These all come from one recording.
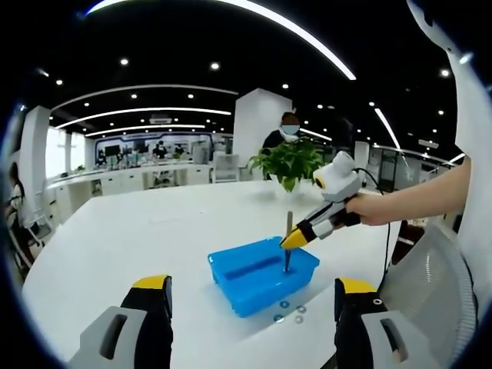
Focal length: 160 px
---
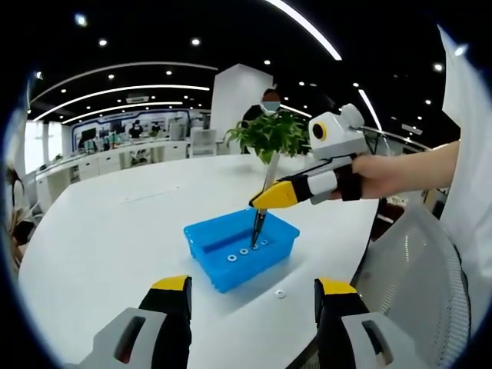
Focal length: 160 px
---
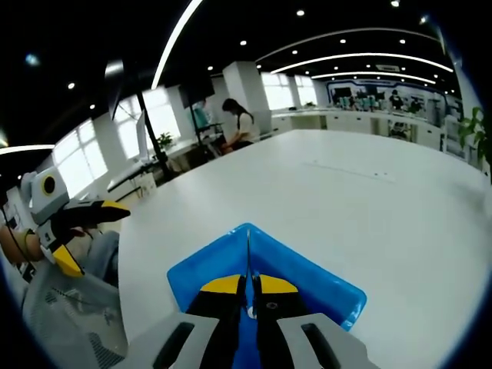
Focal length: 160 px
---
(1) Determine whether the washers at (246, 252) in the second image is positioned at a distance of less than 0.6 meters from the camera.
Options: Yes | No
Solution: Yes
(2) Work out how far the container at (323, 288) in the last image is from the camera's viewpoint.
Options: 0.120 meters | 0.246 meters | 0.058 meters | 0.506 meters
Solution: 0.120 meters
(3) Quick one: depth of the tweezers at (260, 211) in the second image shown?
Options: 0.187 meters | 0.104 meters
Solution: 0.187 meters
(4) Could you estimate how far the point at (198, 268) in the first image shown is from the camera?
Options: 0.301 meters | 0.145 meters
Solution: 0.301 meters
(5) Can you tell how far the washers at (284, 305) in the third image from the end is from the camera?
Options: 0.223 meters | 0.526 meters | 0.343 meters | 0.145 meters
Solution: 0.223 meters
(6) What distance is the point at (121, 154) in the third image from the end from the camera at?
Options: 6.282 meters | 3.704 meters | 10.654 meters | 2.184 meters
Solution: 3.704 meters
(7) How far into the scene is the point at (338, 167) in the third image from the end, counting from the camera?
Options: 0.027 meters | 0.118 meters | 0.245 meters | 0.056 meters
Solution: 0.245 meters
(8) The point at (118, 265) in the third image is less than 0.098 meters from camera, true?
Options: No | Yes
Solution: No
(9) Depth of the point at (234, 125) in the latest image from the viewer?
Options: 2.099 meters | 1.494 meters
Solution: 2.099 meters
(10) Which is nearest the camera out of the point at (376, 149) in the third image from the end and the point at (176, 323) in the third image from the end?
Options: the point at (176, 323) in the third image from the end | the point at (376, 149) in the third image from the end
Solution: the point at (176, 323) in the third image from the end
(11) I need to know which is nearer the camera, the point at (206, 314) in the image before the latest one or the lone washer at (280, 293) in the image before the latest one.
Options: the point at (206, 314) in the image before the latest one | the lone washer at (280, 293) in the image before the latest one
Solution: the point at (206, 314) in the image before the latest one
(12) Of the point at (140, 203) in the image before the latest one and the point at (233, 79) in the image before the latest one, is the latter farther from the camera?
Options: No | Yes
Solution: Yes
